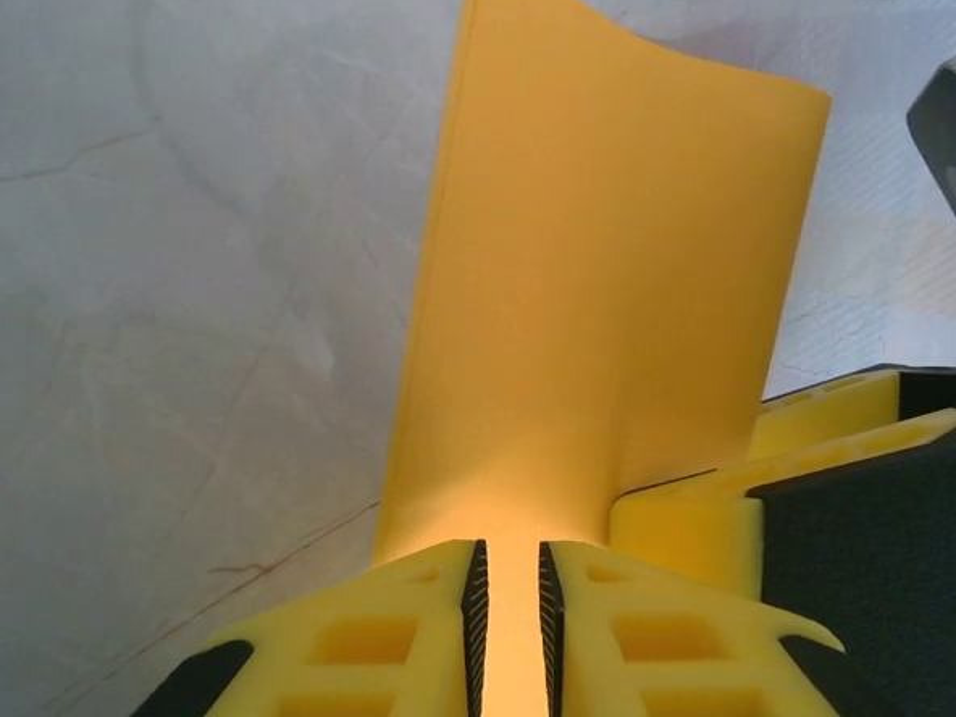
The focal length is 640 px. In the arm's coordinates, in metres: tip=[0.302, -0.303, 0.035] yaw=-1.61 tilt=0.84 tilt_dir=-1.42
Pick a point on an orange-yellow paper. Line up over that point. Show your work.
Orange-yellow paper: pixel (622, 180)
Going straight down, the gripper lands at: (436, 526)
Offset right in the picture ≈ 0.046 m
Offset up in the picture ≈ 0.053 m
Picture right, in the arm's axes = (cos(yaw), sin(yaw)) = (cos(-1.61), sin(-1.61)) = (-0.039, -0.999)
Picture up, in the arm's axes = (-sin(yaw), cos(yaw)) = (0.999, -0.039)
Move = offset right × picture right + offset up × picture up = 0.046 × (-0.039, -0.999) + 0.053 × (0.999, -0.039) = (0.051, -0.048) m
Goal = tip + move = (0.302, -0.303) + (0.051, -0.048) = (0.353, -0.351) m
Distance to move = √(0.051² + (-0.048)²) = 0.070 m
Lined up to begin with (within 0.02 m)? 0.070 ≥ 0.02, so no
